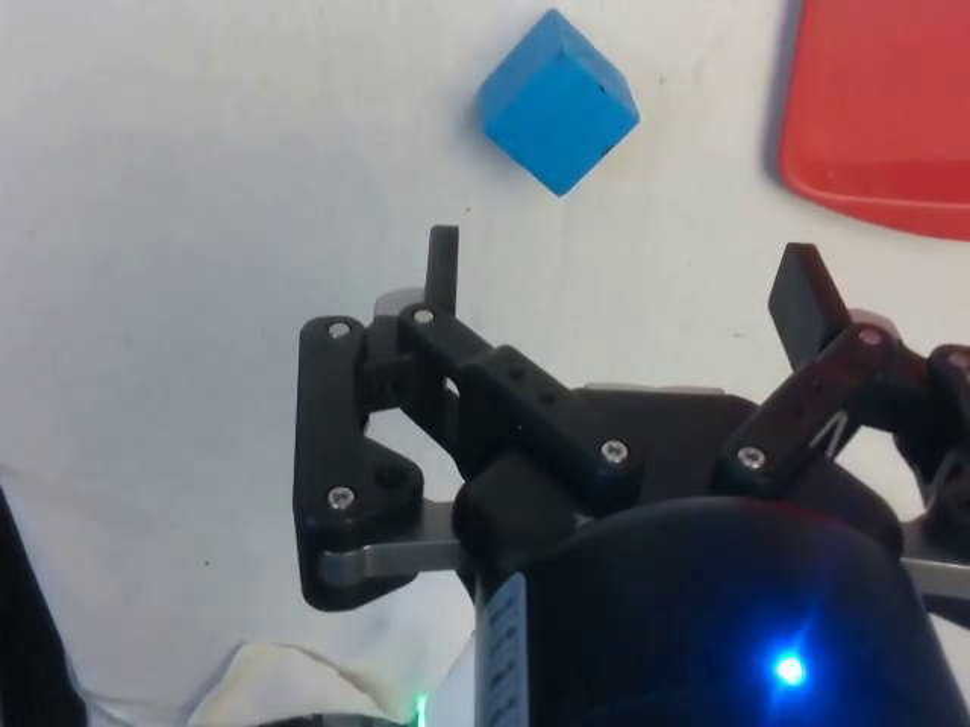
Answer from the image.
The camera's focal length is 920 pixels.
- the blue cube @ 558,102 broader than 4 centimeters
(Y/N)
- Y.
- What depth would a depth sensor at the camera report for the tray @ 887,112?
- 44.7 centimeters.
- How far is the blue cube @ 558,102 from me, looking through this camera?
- 39.8 centimeters.
